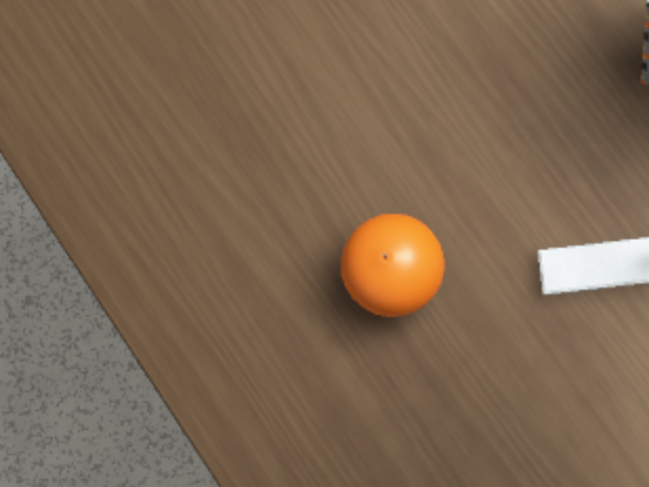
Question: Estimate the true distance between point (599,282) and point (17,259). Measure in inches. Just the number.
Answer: 45.9

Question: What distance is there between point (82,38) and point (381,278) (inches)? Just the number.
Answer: 11.7

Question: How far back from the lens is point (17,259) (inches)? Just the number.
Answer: 81.6

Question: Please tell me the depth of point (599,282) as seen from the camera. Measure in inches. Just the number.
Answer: 41.6

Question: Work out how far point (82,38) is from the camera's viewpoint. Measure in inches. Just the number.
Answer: 45.8

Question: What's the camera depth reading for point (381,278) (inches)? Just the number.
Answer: 40.6

